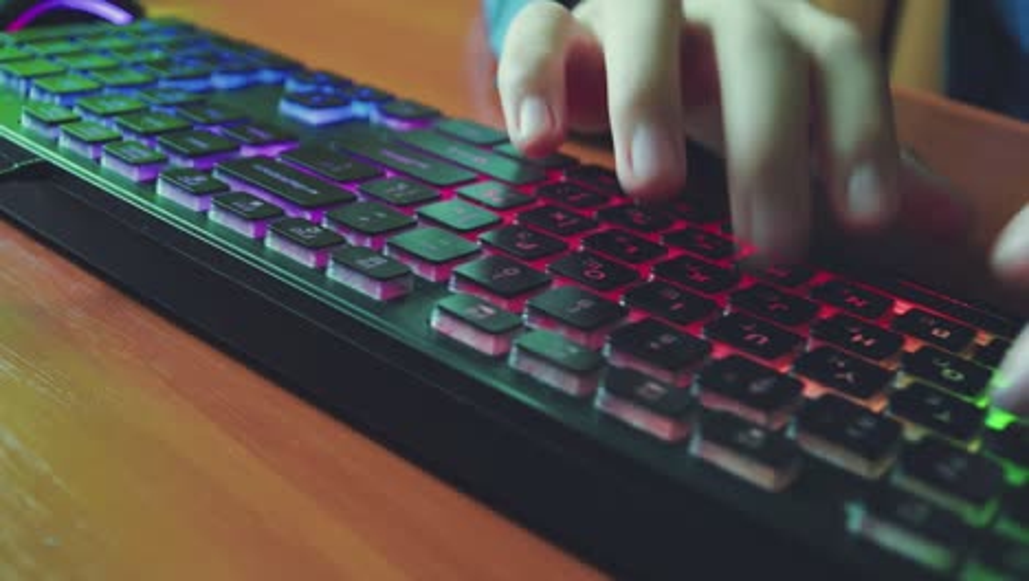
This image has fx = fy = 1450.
<question>please estimate depth for the keyboard keycap located at x=396, y=157
Answer in a sentence.</question>
<answer>The keyboard keycap located at x=396, y=157 is at a depth of 35.4 cm.</answer>
<question>Am I right that the point at x=181, y=82 is closer to the camera than the point at x=185, y=357, or not? (yes/no)</question>
<answer>No.</answer>
<question>Length of the straight line joining the point at x=185, y=357 and the keyboard keycap located at x=396, y=157? Answer in a sentence.</question>
<answer>The point at x=185, y=357 and the keyboard keycap located at x=396, y=157 sit about 8.7 cm from each other.</answer>
